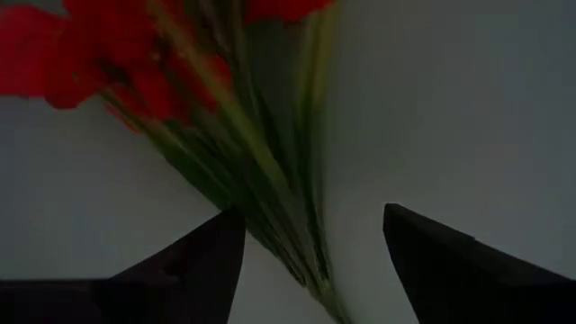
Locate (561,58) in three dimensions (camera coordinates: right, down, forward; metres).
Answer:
(0.108, -0.042, 0.115)

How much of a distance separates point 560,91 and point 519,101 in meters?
0.017

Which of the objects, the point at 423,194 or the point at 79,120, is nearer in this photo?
the point at 79,120

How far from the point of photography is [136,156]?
0.405 ft

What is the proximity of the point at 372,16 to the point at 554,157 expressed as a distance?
0.360ft

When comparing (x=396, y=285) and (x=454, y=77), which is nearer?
(x=454, y=77)

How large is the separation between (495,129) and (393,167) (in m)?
0.046

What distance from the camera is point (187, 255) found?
0.212ft

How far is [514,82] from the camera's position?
0.387 ft

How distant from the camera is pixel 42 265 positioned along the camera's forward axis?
0.480 feet

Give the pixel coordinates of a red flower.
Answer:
[135, 62]

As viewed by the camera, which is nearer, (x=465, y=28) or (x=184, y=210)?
(x=465, y=28)

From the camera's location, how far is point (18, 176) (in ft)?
0.412

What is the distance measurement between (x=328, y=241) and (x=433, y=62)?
0.310 feet

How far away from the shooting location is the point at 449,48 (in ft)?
0.365

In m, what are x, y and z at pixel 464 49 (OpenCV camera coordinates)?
(0.068, -0.045, 0.112)

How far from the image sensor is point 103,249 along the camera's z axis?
0.474 ft

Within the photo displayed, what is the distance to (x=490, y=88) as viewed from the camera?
11.9cm
